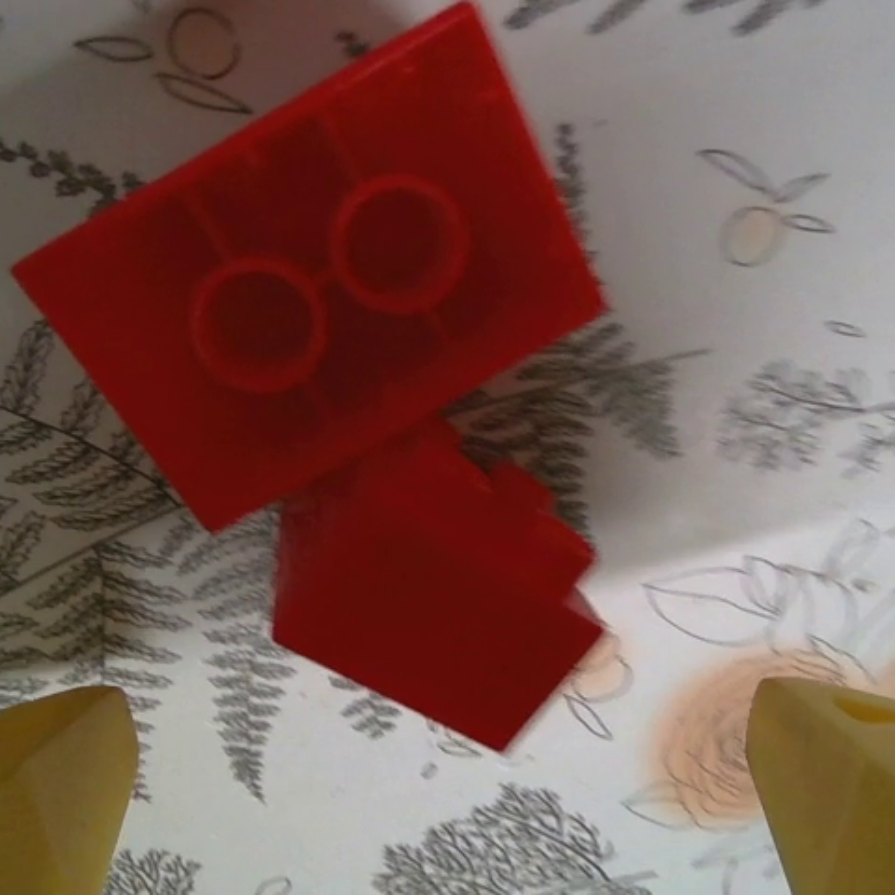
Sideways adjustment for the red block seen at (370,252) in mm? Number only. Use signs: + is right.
-7
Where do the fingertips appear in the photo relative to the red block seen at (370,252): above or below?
below
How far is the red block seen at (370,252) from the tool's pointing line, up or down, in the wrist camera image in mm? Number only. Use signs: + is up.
+58
